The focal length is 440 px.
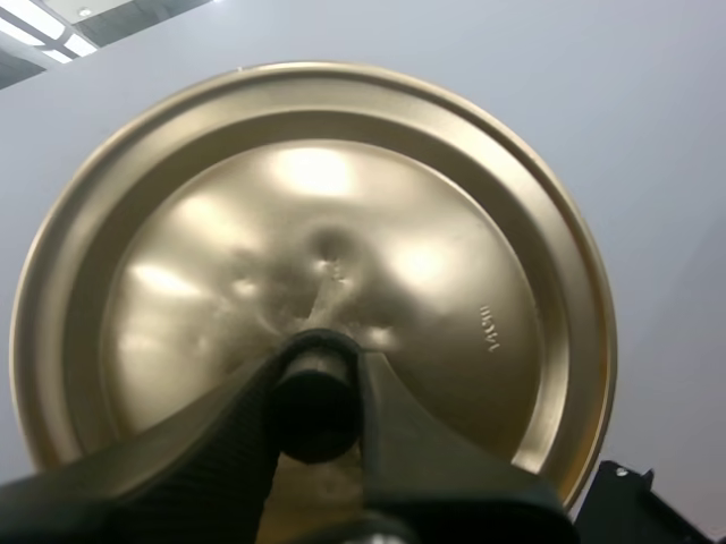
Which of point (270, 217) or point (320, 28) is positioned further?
point (320, 28)

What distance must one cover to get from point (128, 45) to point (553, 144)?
394 mm

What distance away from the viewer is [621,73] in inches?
16.68

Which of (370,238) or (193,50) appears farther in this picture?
(193,50)

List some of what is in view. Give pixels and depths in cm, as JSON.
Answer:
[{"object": "lid", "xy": [454, 227], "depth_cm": 17.0}]

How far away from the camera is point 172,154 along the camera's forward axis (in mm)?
159

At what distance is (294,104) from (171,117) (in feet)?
0.145

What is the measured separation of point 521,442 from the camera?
165 millimetres

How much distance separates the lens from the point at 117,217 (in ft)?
0.519

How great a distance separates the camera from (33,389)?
5.93 inches

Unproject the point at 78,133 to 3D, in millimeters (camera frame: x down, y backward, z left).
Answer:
(-120, -379, 254)

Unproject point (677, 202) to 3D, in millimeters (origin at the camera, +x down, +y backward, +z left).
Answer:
(-72, -456, -321)

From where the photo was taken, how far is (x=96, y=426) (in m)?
0.157

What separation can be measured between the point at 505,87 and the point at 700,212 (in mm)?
255

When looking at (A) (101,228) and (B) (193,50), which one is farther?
(B) (193,50)

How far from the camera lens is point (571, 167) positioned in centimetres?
42.7

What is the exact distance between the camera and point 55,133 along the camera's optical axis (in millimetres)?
375

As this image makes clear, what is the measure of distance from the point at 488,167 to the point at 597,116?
0.333m
